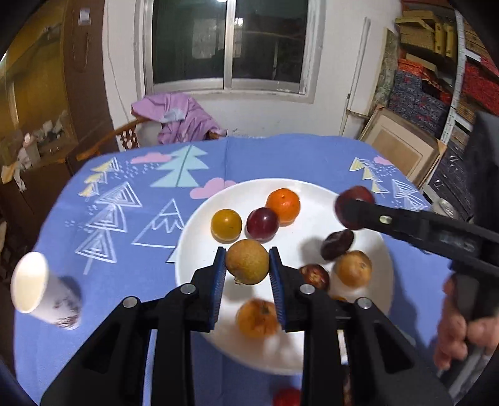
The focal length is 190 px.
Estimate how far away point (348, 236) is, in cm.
20.0
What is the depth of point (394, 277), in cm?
20.5
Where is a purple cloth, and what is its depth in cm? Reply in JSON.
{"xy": [186, 121], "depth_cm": 81.8}
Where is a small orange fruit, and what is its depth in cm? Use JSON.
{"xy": [283, 200], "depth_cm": 24.3}
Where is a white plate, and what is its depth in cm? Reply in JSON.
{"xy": [279, 354], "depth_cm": 13.2}
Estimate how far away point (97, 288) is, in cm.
17.2
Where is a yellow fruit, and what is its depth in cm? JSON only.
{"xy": [246, 259], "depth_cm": 10.7}
